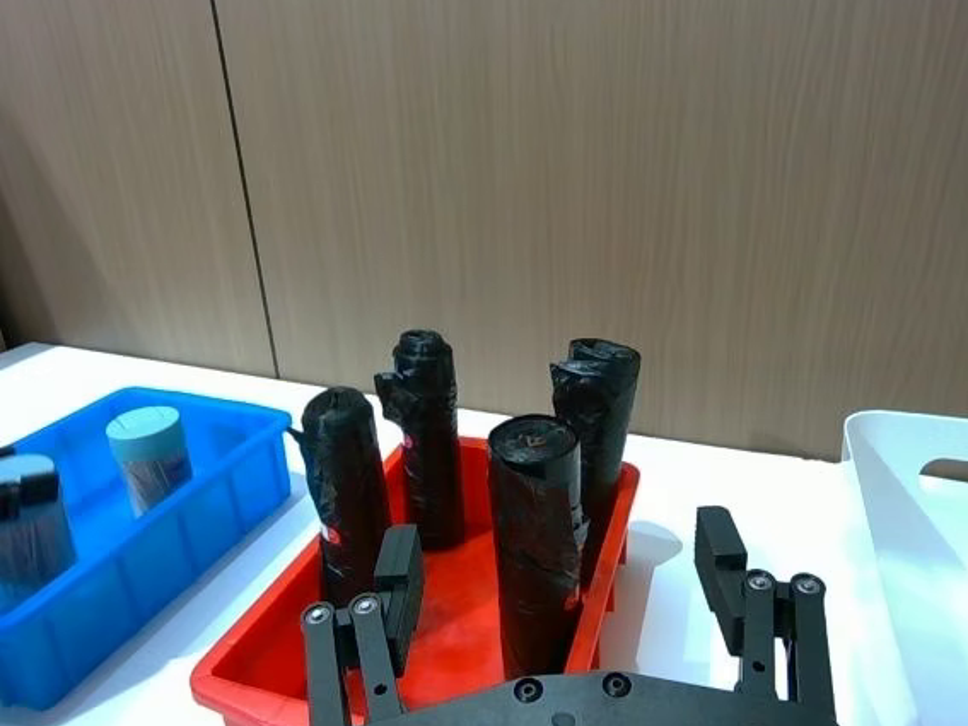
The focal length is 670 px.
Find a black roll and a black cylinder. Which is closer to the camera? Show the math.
Black roll: pixel (415, 393), depth ≈ 44.1 cm
Black cylinder: pixel (540, 528), depth ≈ 31.7 cm
Compare the depths: 31.7 < 44.1
Closer: black cylinder
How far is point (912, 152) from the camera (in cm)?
49.3
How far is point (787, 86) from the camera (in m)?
0.50
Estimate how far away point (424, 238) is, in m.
0.64
